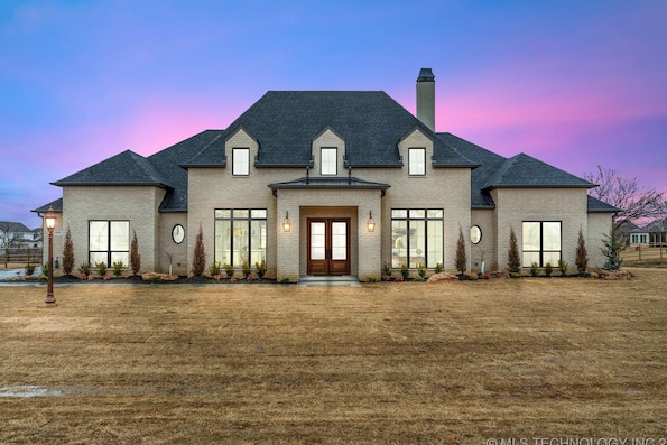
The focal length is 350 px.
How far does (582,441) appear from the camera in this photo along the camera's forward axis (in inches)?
169

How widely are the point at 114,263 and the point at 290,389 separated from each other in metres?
15.8

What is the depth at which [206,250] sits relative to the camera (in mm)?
17775

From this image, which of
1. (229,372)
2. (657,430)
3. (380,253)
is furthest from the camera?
(380,253)

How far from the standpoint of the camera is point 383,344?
7.84m

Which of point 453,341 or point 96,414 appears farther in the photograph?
point 453,341

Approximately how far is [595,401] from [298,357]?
16.3 feet

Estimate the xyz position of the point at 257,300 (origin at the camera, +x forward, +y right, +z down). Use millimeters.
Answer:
(12268, -2669, 2737)

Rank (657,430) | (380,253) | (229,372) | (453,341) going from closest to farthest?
(657,430) → (229,372) → (453,341) → (380,253)

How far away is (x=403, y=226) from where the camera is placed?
18027mm

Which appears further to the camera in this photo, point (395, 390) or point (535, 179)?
point (535, 179)

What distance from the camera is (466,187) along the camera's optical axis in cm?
1801

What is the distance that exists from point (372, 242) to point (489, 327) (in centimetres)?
793

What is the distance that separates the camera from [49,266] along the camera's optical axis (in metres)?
11.7

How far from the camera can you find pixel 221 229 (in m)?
18.0

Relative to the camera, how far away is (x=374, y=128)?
19762 millimetres

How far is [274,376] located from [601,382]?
5586mm

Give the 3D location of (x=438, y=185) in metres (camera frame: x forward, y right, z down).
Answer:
(18.06, 5.44, -1.92)

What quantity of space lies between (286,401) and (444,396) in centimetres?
244

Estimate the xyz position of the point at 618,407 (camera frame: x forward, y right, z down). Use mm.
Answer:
(5110, 4125, 2676)

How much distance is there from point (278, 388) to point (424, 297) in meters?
8.26

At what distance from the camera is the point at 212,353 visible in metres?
7.31

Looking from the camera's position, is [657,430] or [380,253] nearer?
[657,430]
